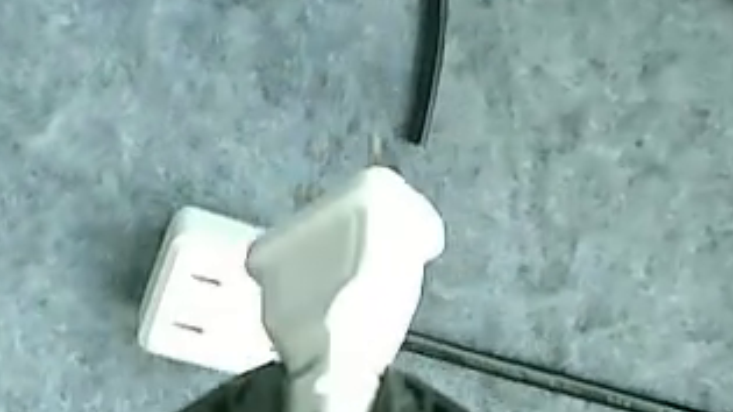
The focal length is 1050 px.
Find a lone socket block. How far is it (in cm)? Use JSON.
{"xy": [187, 303], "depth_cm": 22.2}
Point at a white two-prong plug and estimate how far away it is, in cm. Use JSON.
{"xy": [350, 254], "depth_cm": 11.6}
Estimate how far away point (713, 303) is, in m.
0.26
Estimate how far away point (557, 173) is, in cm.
24.8
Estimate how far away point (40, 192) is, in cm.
23.2
